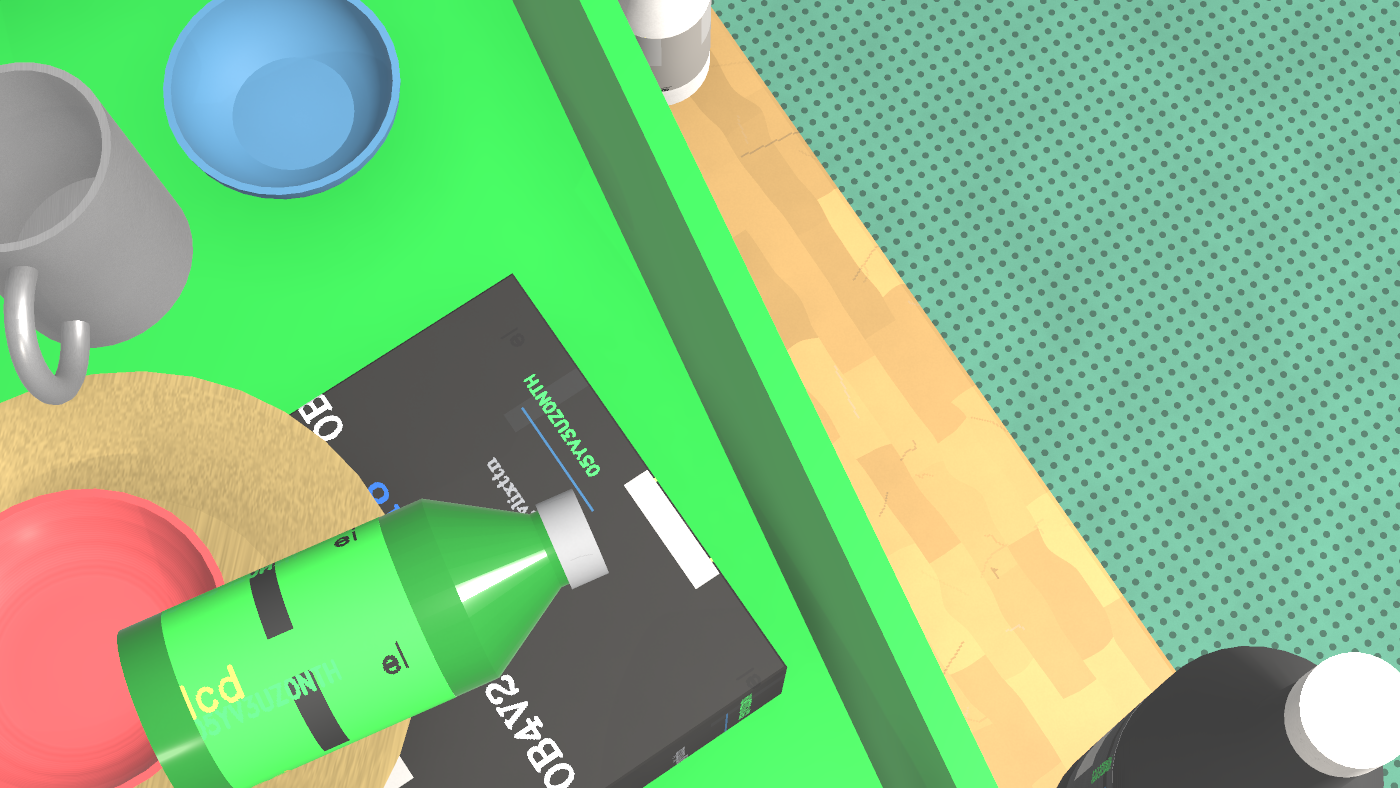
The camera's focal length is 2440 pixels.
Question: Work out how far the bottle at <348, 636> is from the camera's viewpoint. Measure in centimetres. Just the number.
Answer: 75.6

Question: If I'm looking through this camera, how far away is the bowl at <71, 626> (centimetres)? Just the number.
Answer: 85.0

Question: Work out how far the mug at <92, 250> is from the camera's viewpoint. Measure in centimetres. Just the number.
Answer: 81.8

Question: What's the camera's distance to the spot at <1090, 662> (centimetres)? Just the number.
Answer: 93.4

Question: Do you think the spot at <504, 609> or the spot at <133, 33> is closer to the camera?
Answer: spot at <504, 609>

